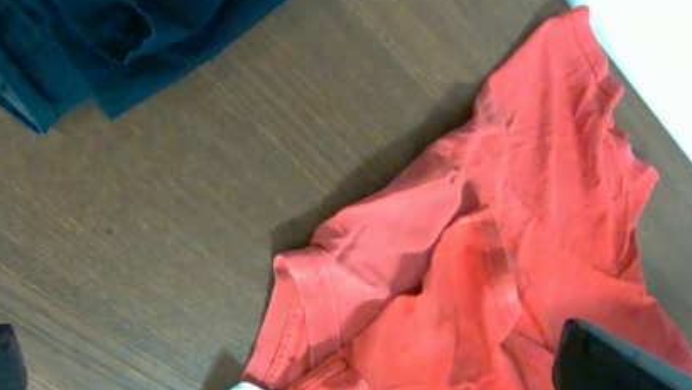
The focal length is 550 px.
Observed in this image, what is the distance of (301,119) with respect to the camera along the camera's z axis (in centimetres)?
34.0

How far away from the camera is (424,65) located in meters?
0.382

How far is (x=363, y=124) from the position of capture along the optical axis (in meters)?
0.361

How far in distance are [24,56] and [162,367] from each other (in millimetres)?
182

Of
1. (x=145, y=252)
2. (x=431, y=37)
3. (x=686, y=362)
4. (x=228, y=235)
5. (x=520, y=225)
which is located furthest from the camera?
(x=686, y=362)

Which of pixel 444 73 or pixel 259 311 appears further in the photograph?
pixel 444 73

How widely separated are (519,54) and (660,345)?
28.1 centimetres

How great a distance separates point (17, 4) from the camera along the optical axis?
0.233 m

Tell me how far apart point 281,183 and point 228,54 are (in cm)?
8.3

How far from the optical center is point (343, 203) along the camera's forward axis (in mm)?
357

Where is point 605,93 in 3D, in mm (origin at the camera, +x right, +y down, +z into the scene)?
(203, -81, 449)

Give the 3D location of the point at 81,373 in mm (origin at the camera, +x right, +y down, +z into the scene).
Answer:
(-142, 96, 286)

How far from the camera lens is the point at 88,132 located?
0.281 m

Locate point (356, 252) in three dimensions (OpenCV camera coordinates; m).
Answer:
(0.006, 0.035, 0.348)

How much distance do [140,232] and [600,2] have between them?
1.236 ft

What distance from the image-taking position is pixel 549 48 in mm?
432

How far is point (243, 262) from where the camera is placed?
32.7cm

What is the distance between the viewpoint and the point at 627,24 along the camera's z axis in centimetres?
43.6

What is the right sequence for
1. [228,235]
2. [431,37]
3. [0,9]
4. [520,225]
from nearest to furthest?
[0,9] → [228,235] → [431,37] → [520,225]

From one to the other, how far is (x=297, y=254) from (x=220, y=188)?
6.1 cm

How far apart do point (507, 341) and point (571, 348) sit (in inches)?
13.60

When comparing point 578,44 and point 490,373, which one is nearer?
point 490,373

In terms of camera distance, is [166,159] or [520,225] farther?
[520,225]
